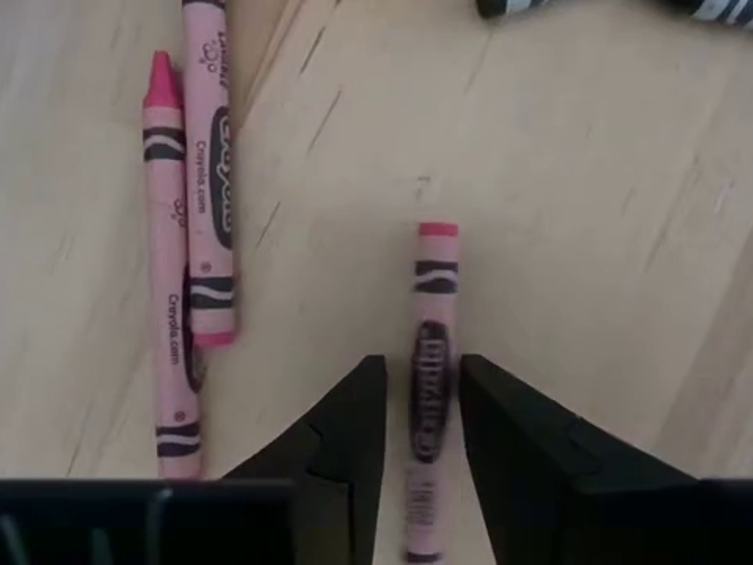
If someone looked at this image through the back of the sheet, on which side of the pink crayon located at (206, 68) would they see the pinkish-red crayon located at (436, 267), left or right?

Left.

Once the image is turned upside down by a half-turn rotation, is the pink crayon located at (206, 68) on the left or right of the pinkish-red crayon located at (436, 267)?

Right.

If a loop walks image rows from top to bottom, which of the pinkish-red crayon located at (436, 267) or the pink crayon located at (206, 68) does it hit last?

The pinkish-red crayon.

